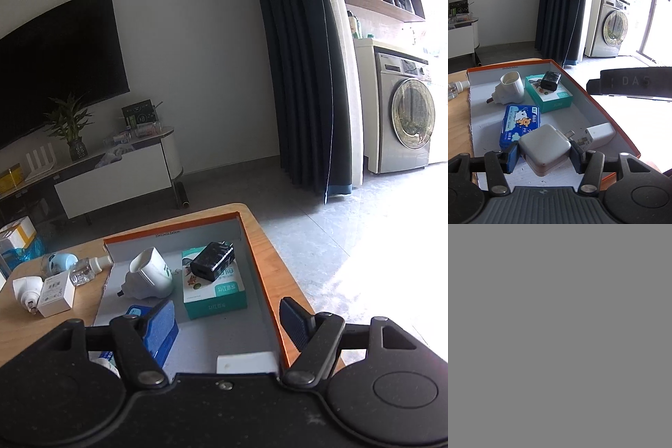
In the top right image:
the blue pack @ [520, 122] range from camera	23 centimeters
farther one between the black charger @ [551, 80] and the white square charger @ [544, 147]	the black charger
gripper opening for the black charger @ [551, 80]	3 centimeters
